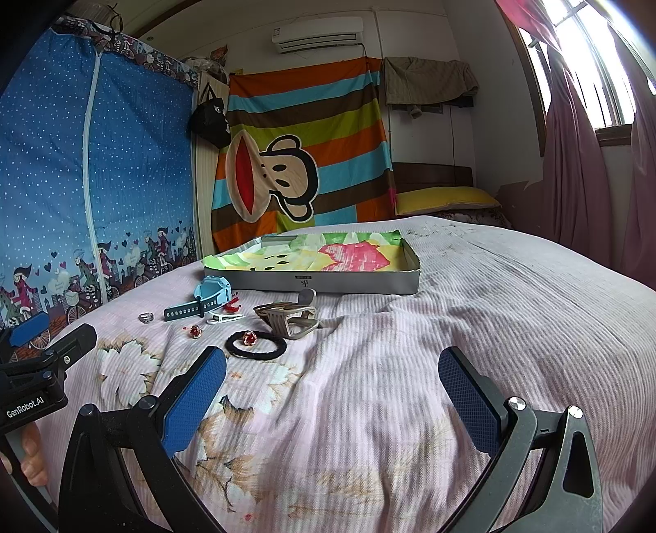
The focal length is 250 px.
How far back from the lens is point (167, 333)? Answer: Looks like 241 millimetres.
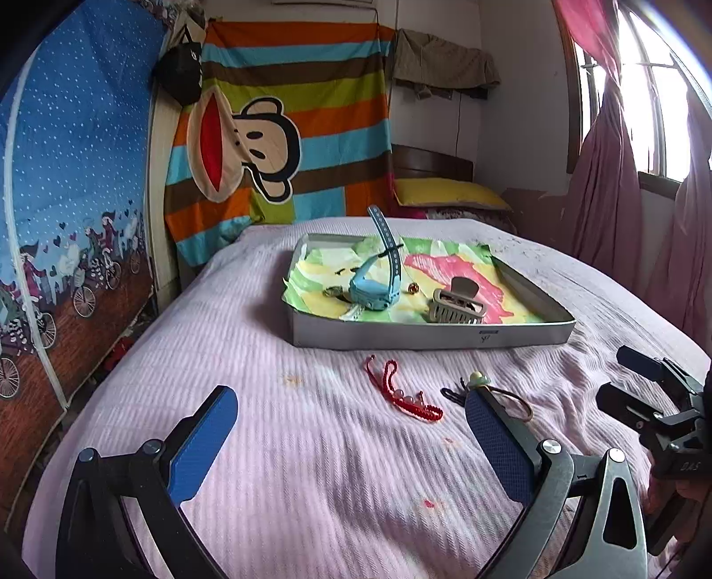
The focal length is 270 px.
How far back from the lens is point (507, 256)? Answer: Looks like 514 millimetres.
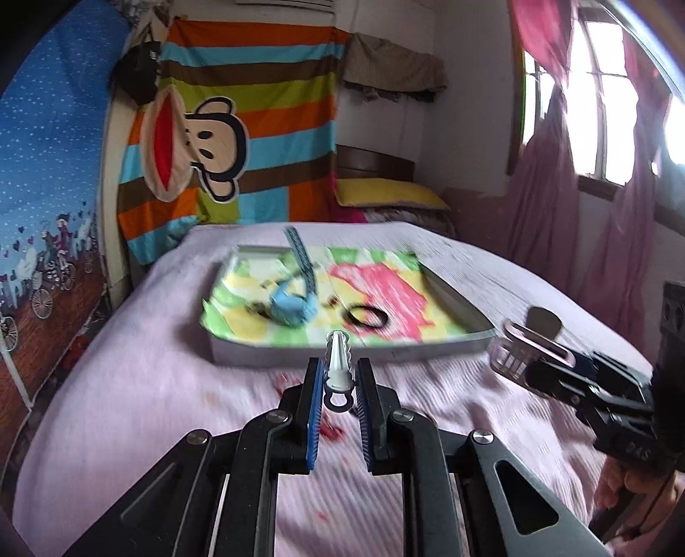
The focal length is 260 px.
How far back from the lens is point (418, 106)? Answer: Looks like 1611 millimetres.
